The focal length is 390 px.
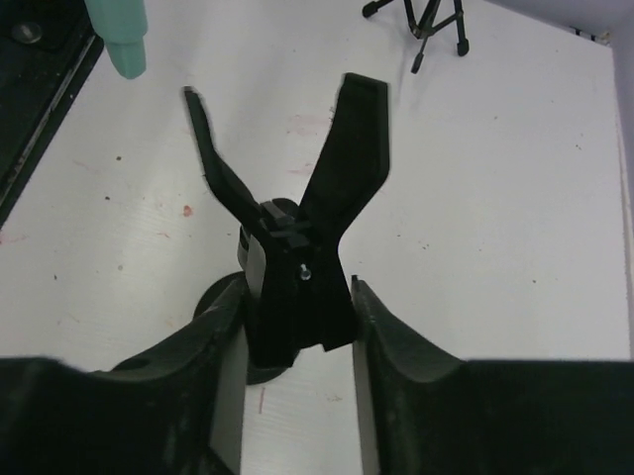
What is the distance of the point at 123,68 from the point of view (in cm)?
25.5

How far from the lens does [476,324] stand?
0.436 meters

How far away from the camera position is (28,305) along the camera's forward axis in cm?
35.4

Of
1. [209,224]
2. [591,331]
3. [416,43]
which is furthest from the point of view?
[416,43]

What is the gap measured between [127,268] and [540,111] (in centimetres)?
58.4

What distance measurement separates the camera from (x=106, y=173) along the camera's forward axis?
1.336 ft

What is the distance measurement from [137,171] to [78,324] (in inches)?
6.46

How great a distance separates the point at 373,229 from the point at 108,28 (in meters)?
0.311

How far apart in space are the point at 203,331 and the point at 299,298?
3.3 centimetres

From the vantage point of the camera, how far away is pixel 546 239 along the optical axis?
491 millimetres

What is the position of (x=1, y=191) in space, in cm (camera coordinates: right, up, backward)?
(-31.6, 4.8, -38.2)

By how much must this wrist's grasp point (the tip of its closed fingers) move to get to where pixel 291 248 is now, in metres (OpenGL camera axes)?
(-0.002, 0.017, 0.035)

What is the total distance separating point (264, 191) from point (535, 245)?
13.49 inches

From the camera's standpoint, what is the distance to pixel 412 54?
1.791 ft

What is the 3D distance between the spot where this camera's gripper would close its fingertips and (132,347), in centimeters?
28.3

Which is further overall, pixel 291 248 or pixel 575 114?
pixel 575 114

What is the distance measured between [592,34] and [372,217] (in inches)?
23.00

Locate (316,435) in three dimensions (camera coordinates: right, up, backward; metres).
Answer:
(-0.003, -0.187, -0.368)

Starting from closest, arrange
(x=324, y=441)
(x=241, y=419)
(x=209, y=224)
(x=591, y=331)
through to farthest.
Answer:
(x=241, y=419)
(x=324, y=441)
(x=209, y=224)
(x=591, y=331)

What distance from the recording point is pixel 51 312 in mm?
356

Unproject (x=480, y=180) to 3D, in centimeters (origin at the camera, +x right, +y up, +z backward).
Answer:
(20.8, 7.6, -50.0)

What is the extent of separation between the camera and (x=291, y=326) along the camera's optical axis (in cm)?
11.9

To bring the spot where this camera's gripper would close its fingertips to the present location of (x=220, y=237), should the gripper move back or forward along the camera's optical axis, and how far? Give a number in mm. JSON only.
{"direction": "forward", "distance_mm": 261}

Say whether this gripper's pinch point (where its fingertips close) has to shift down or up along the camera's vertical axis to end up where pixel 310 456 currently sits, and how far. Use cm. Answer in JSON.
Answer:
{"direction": "down", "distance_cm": 18.4}

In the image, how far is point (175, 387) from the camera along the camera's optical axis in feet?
0.196

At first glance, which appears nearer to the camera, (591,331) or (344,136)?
(344,136)

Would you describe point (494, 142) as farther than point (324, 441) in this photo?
Yes
